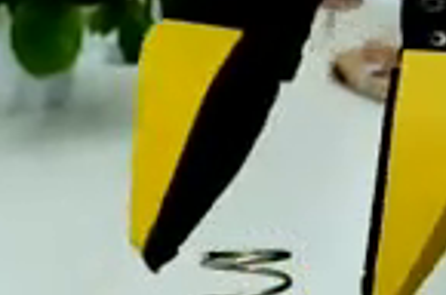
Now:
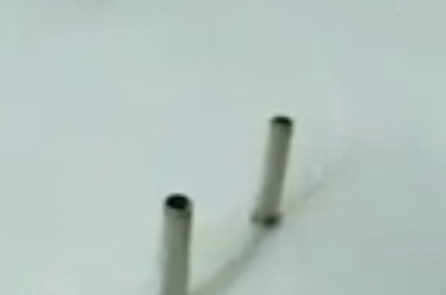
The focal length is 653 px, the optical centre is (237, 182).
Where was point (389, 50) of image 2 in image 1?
[231, 246]
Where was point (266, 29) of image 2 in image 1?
[98, 221]
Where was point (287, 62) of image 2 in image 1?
[116, 268]
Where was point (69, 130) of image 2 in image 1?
out of view
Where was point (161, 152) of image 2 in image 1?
out of view
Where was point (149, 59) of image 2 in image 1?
out of view
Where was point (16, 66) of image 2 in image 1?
out of view
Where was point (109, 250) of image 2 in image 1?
out of view
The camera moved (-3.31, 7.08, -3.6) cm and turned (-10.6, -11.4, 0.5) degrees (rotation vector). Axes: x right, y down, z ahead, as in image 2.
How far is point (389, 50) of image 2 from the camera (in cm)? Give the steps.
Match in image 1: (231, 246)
Lens distortion: too large to triangulate
Depth ≈ 56.2 cm
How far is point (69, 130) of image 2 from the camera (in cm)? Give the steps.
Match in image 1: out of view, so can't triangulate
Depth ≈ 39.7 cm
